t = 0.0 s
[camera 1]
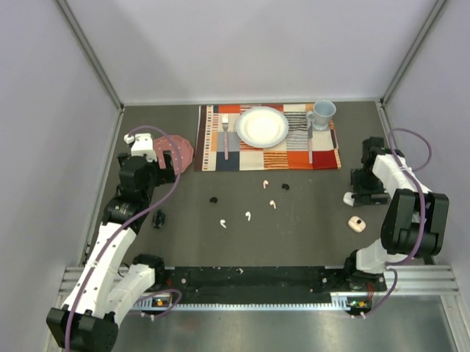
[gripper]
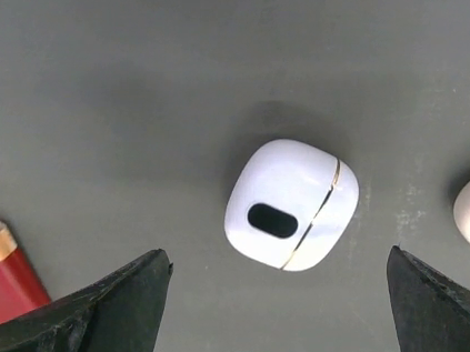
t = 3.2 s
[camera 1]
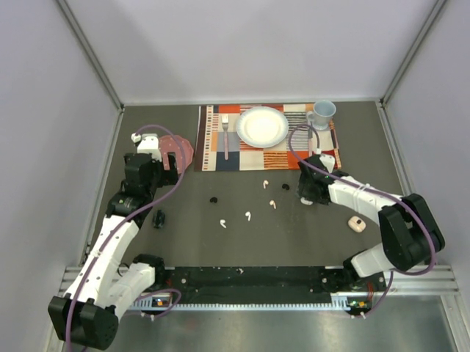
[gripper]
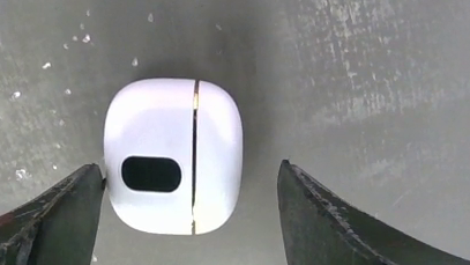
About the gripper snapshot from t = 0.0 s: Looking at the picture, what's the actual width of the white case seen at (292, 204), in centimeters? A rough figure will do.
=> 4 centimetres.
